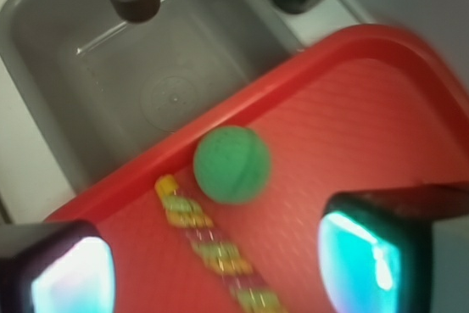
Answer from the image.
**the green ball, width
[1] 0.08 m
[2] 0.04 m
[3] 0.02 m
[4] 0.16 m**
[2]

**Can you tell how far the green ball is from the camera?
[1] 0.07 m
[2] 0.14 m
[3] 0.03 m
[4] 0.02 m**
[2]

